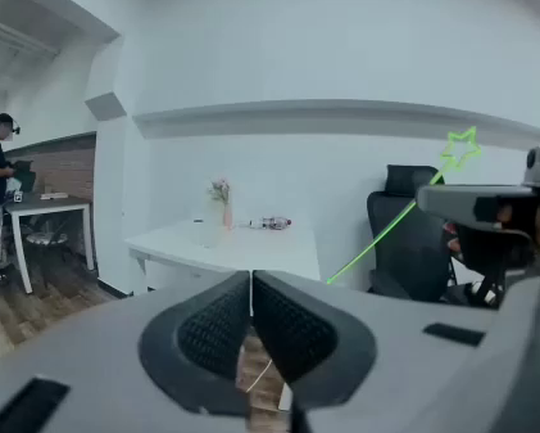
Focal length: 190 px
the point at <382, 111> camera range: 0.981 meters
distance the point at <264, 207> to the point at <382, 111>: 0.937 meters
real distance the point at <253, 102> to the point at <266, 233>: 0.734 meters
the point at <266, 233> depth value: 1.062 meters
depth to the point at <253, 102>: 0.946 meters
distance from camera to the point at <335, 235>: 1.164 meters
